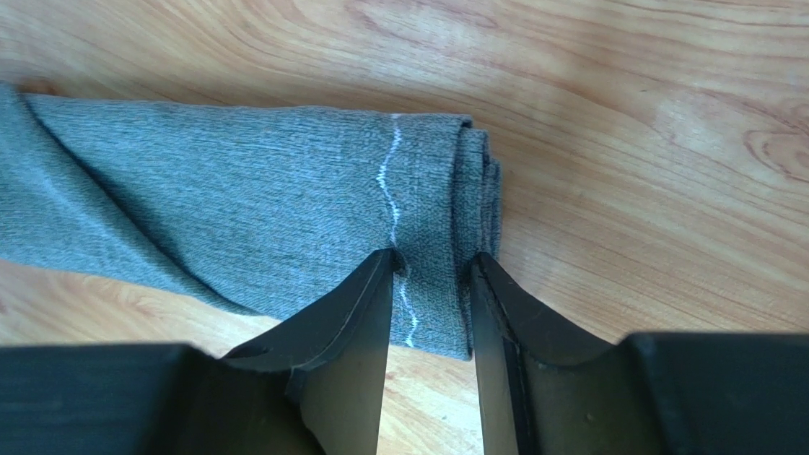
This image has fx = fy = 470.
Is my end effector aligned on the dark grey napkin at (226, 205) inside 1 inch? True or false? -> false
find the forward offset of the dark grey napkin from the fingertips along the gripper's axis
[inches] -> About 1.1 inches along the axis.
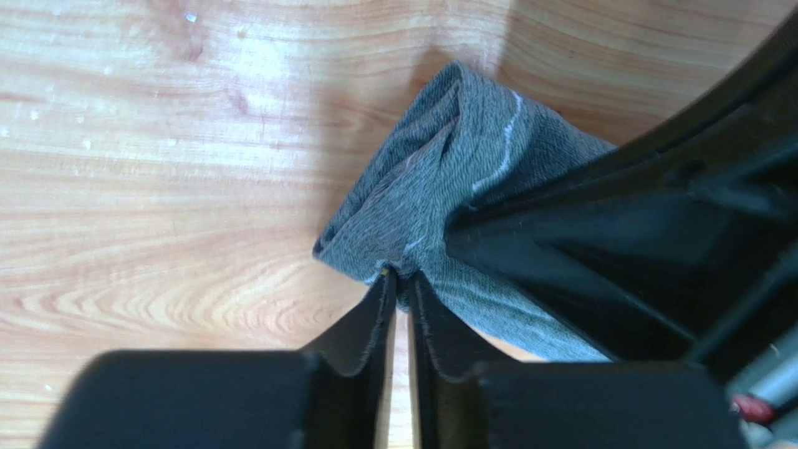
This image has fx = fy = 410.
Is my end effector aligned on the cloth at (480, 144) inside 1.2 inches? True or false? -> false
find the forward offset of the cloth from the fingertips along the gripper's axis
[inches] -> About 0.7 inches along the axis.
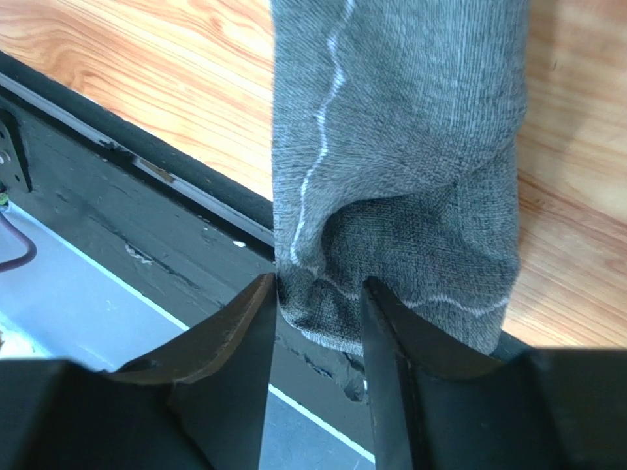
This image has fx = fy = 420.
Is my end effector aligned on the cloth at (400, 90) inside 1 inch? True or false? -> false
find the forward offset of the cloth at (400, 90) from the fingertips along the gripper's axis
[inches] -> About 1.2 inches along the axis.
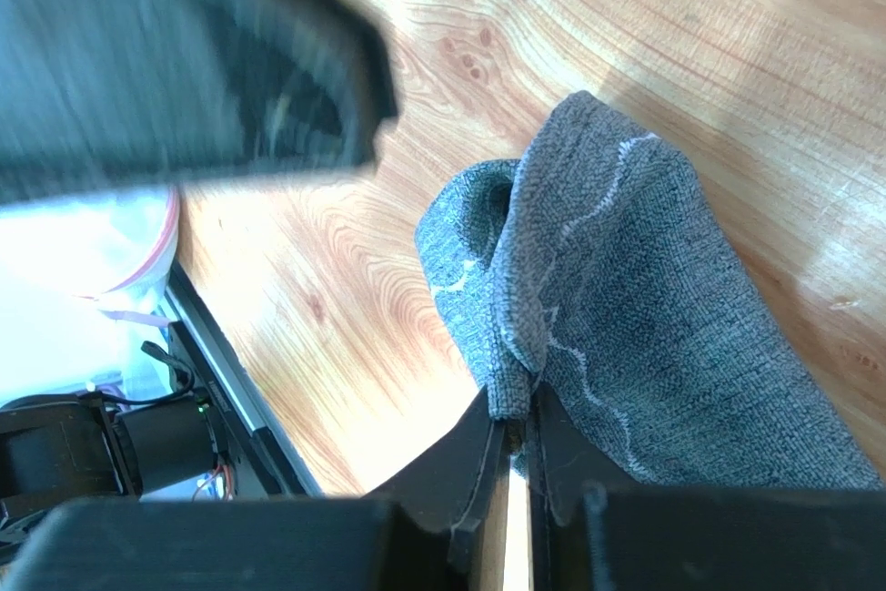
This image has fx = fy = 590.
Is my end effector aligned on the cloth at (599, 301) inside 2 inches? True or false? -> true
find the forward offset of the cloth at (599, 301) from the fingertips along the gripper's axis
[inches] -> About 0.6 inches along the axis.
